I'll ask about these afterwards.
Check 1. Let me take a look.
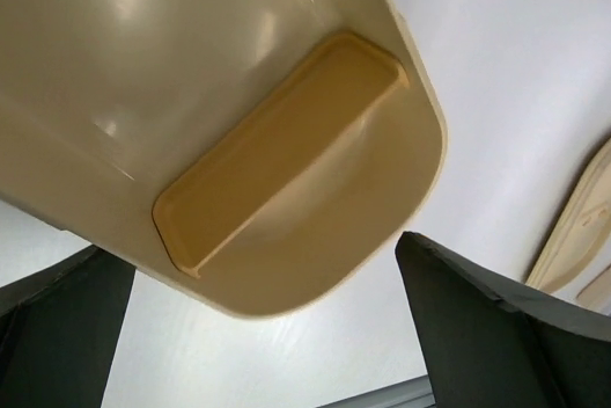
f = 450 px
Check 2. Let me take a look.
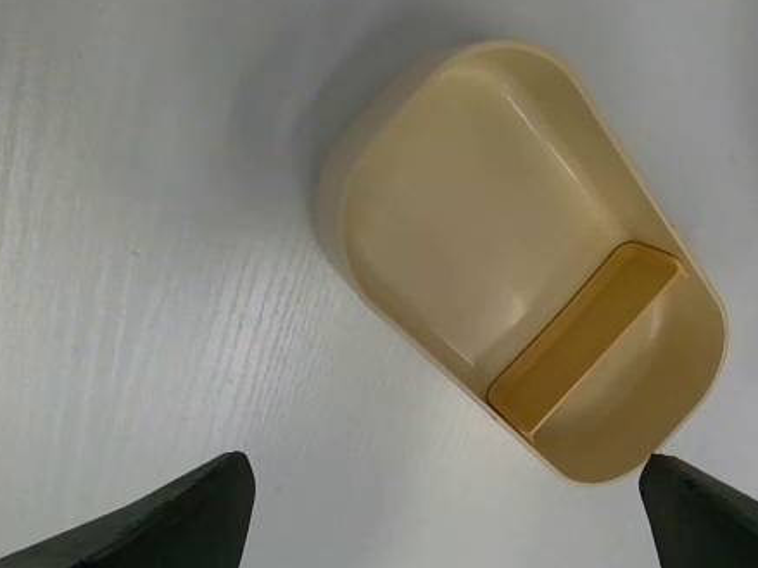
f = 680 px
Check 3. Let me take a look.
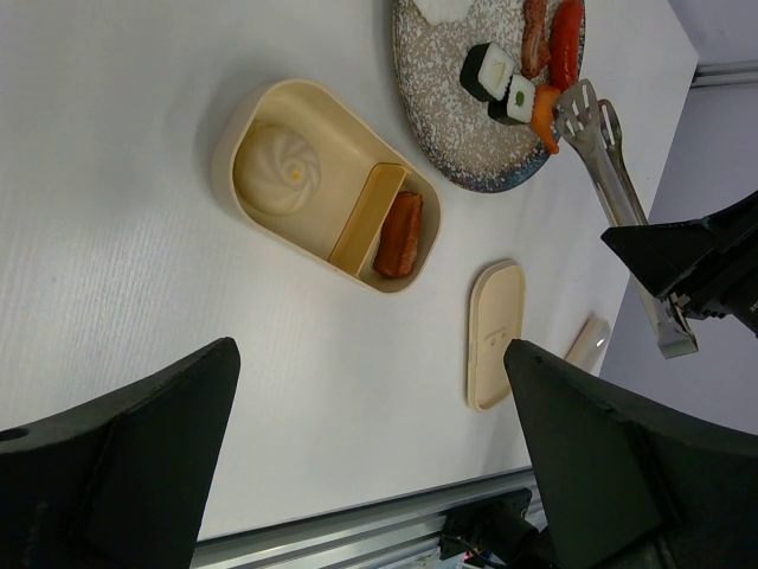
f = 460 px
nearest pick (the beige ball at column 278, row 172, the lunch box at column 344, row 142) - the beige ball
